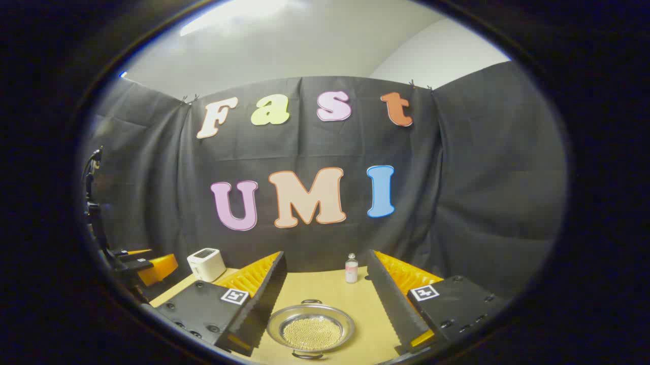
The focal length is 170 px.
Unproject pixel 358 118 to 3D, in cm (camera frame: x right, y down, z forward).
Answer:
(19.3, -44.6, 85.6)

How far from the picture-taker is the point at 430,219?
858mm

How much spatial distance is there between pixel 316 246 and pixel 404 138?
881mm

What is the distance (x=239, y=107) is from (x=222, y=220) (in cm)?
79.1

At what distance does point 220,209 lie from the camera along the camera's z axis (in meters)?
0.77

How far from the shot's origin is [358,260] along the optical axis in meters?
0.83

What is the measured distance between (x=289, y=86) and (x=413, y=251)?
1.44 meters

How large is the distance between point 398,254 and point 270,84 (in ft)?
4.88

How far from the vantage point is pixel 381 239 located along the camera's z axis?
84.7 cm

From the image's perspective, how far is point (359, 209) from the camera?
0.84 meters

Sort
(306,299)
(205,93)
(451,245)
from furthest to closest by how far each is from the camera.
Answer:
1. (205,93)
2. (451,245)
3. (306,299)

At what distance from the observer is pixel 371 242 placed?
0.85m

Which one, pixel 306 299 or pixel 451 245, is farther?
pixel 451 245

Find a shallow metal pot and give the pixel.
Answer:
(311, 330)

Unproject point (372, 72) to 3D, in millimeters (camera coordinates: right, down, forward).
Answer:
(729, -1998, 1860)

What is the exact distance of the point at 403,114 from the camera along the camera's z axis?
88.8cm

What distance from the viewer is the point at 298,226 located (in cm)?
80.8
